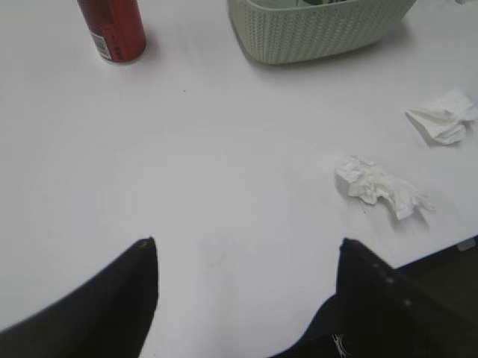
Prompt: my fingertips and the basket at (x=322, y=33), less than 55 cm apart?
Response: Yes.

